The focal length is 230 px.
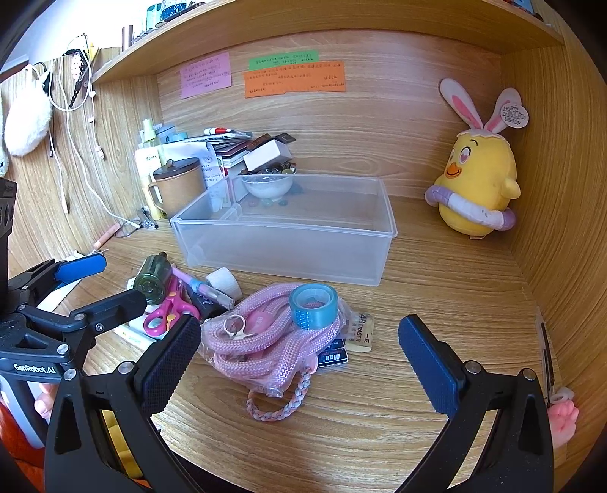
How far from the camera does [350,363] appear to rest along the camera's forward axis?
0.601 ft

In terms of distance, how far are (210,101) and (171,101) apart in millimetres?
128

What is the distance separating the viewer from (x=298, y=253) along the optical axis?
24.9 centimetres

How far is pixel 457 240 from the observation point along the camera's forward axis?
1.033 ft

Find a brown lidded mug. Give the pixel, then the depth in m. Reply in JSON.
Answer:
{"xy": [178, 184], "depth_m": 0.341}

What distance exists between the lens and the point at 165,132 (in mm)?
435

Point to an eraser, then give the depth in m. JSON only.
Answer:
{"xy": [362, 332], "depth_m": 0.195}

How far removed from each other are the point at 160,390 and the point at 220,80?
1.809 feet

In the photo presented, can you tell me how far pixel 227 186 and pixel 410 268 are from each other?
0.310 metres

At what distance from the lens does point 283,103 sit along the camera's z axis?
40.2 centimetres

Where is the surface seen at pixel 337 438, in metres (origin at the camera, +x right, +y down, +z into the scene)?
(0.028, 0.135, 0.130)

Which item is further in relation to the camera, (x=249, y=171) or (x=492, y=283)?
(x=249, y=171)

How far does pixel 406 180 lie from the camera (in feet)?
1.385

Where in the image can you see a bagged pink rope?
(273, 338)

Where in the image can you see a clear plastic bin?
[288, 247]

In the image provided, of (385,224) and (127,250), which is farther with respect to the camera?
(127,250)

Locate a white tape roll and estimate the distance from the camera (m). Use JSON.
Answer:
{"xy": [226, 281], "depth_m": 0.229}

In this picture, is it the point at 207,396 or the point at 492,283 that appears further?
the point at 492,283

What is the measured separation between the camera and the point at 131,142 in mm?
404

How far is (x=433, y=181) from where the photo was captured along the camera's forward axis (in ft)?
1.321

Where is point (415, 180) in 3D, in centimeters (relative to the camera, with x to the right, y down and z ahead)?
(23.5, -14.4, 41.5)

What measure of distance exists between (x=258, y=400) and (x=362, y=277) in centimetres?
16.4

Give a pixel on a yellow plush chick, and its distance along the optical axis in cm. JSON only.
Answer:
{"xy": [476, 182], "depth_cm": 24.8}
